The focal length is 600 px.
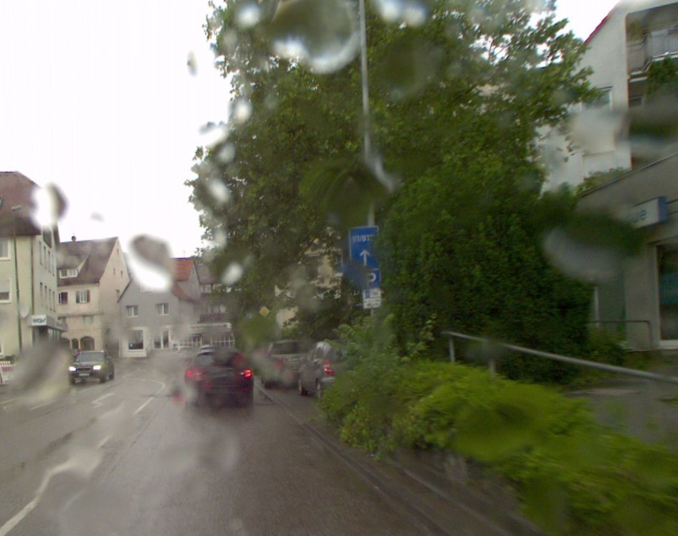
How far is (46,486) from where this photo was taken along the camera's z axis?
5.87 meters

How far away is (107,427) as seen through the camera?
34.5 ft

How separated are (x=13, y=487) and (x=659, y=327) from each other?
1590cm

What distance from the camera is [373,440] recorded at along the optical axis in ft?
26.4

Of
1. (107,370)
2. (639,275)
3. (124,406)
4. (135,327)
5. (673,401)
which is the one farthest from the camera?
(135,327)

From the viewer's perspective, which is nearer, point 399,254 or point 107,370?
point 399,254

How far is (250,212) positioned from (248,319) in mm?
17415

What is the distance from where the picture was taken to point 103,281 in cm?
6910

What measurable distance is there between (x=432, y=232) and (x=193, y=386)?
692 cm

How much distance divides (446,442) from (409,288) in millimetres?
4571

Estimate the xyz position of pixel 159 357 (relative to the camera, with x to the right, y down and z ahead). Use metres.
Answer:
(-20.25, 9.67, 64.06)

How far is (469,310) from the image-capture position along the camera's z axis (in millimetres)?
9417

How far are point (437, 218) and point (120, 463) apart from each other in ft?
19.5

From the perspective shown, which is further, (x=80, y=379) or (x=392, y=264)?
(x=80, y=379)

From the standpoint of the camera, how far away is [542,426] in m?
5.03

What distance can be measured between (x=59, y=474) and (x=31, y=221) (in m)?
34.0

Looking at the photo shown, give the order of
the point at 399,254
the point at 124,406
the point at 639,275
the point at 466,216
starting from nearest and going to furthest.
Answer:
the point at 466,216
the point at 399,254
the point at 124,406
the point at 639,275

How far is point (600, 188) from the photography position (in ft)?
63.6

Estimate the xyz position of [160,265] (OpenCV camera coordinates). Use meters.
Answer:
(-21.96, -0.42, 70.79)

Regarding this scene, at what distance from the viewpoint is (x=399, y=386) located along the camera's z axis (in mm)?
7173

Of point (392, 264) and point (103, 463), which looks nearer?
point (103, 463)

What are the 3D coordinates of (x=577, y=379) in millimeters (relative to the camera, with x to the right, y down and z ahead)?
(3572, 1789, 10446)

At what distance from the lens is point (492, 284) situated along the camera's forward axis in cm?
974
